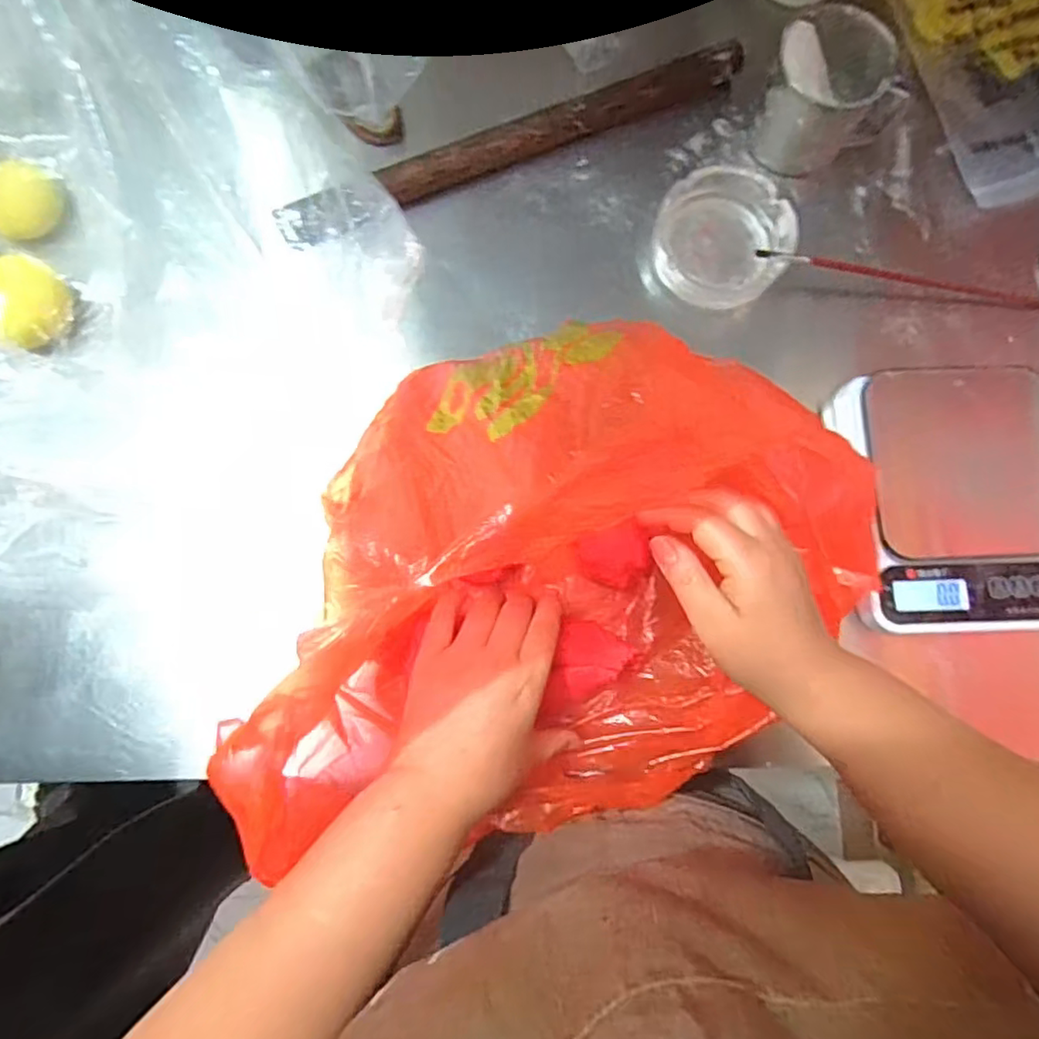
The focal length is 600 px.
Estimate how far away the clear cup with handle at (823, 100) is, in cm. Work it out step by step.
Endpoints: (852, 4), (798, 177)
True size ≈ 13.8 cm
Size in pixels = sqrt((852 - 798)^2 + (177 - 4)^2) = 181 px
Depth = focal length * true size / size in pixels = 600 * 13.8 / 181 = 45.7 cm
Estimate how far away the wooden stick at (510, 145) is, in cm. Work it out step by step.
Endpoints: (281, 232), (742, 60)
True size ≈ 39.2 cm
Size in pixels = sqrt((742 - 281)^2 + (232 - 60)^2) = 492 px
Depth = focal length * true size / size in pixels = 600 * 39.2 / 492 = 47.8 cm
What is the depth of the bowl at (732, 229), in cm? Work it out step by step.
Endpoints: (651, 237), (798, 237)
True size ≈ 11.5 cm
Size in pixels = 798 - 651 = 147 px
Depth = focal length * true size / size in pixels = 600 * 11.5 / 147 = 46.9 cm
